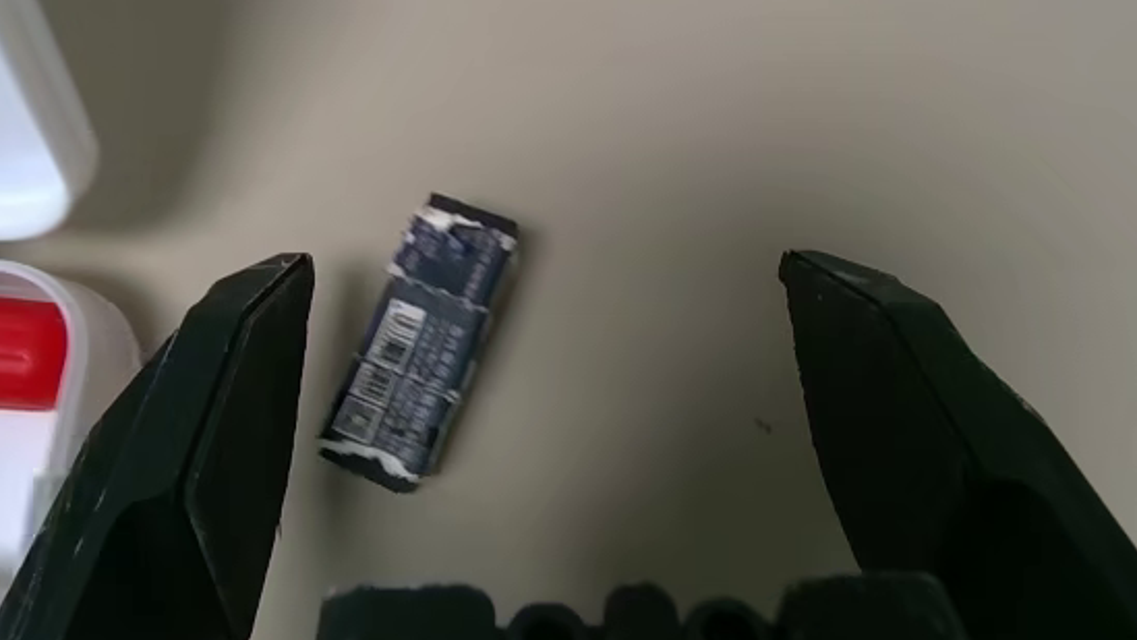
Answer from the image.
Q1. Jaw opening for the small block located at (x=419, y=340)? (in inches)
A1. About 0.7 inches

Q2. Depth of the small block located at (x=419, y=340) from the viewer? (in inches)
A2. About 4.7 inches

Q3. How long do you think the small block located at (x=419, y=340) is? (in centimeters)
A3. About 4.3 centimeters

